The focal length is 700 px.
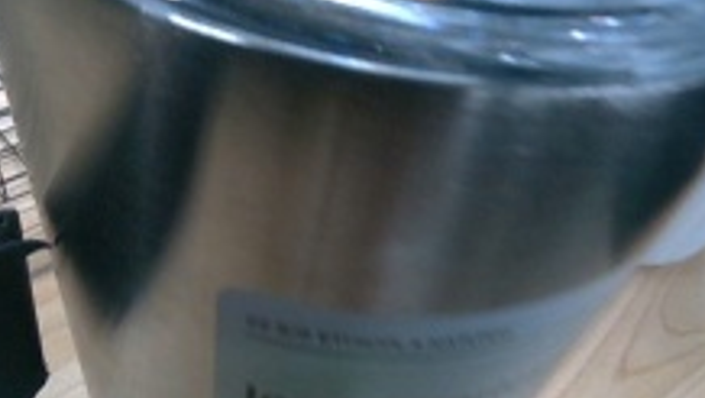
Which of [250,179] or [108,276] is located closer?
[250,179]

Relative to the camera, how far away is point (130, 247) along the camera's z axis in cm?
7.1

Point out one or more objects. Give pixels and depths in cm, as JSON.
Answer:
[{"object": "labelled tumbler", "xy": [347, 309], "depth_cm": 6.6}]

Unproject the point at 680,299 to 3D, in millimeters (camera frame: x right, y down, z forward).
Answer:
(118, 36, 253)

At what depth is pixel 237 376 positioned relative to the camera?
77 mm

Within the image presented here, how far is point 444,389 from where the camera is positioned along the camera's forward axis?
78 mm

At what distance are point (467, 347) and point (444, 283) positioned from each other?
0.012m

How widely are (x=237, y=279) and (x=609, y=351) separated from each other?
0.648 feet

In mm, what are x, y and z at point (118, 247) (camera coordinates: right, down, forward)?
(-24, 5, 72)

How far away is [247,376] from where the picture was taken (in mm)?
77

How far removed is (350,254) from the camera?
0.061m

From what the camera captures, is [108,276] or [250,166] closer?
[250,166]

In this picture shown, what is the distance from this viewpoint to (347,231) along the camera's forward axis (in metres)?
0.059

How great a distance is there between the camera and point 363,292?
0.211ft

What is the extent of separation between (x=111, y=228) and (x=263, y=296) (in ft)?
0.058

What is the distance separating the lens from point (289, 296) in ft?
0.217
